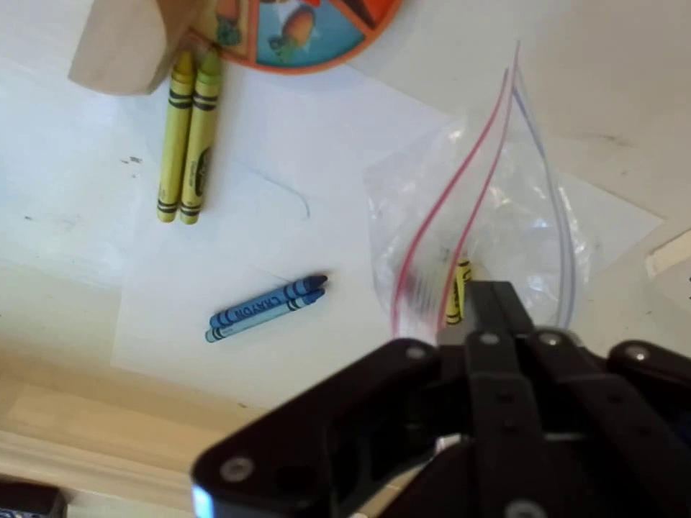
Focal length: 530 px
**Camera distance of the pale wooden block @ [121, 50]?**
17.5 cm

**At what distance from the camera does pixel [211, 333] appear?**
32.4 cm

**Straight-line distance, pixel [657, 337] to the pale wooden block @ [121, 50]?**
28.8 cm

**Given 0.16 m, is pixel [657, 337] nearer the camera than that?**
no

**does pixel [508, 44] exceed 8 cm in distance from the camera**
yes

